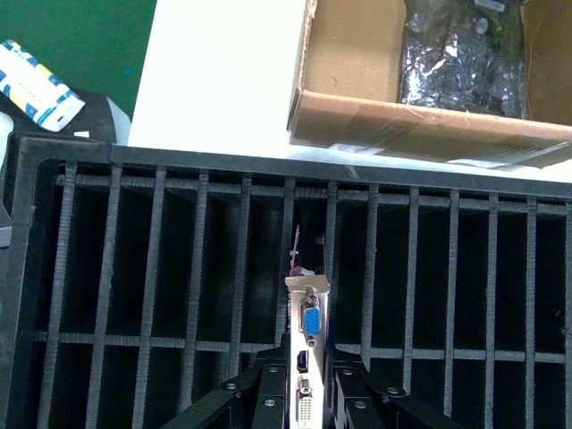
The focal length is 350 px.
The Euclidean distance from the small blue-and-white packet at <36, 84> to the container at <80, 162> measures 27.4 in.
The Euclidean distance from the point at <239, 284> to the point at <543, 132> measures 12.0 in.
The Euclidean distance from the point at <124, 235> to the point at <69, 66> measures 38.5 in.
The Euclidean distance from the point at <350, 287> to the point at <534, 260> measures 7.0 in.
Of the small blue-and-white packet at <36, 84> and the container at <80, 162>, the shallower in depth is the container.
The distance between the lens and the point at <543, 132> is 12.2 in.
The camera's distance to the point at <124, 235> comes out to 12.7 in.
